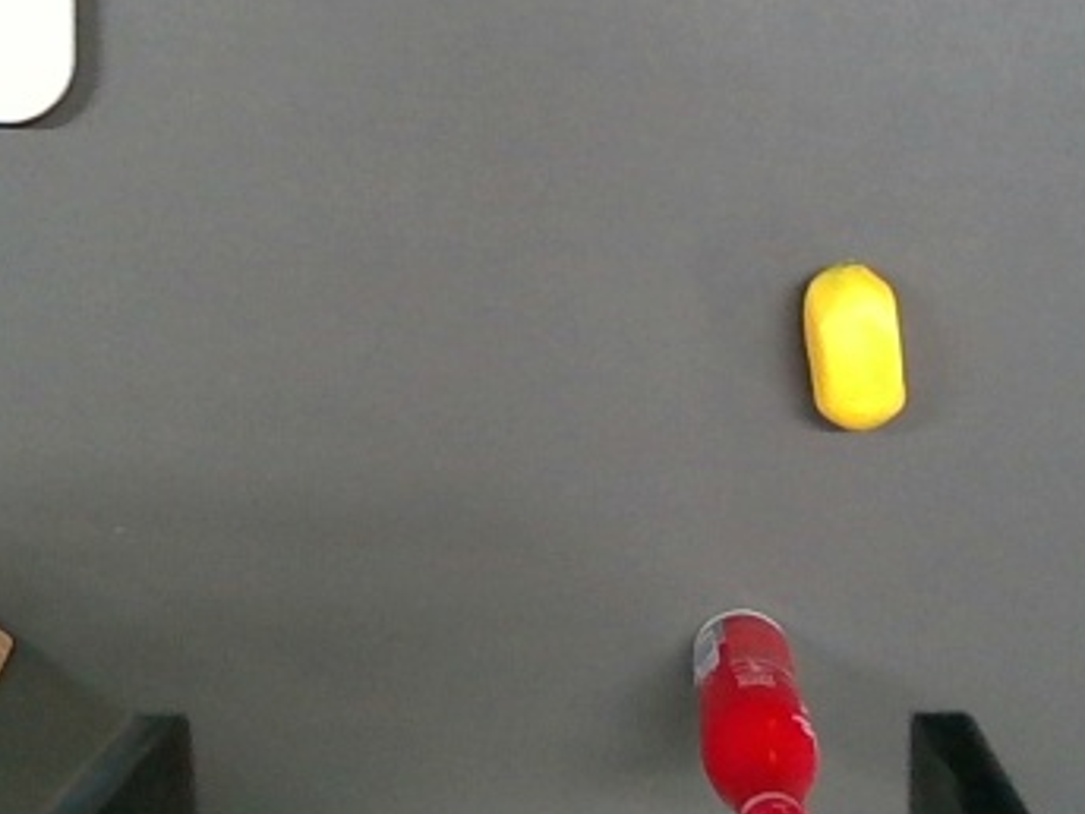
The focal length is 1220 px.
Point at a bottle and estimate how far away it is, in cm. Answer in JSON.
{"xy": [758, 736], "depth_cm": 52.8}
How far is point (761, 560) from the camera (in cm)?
64.9
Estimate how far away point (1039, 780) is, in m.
0.666
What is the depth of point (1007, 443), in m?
0.639
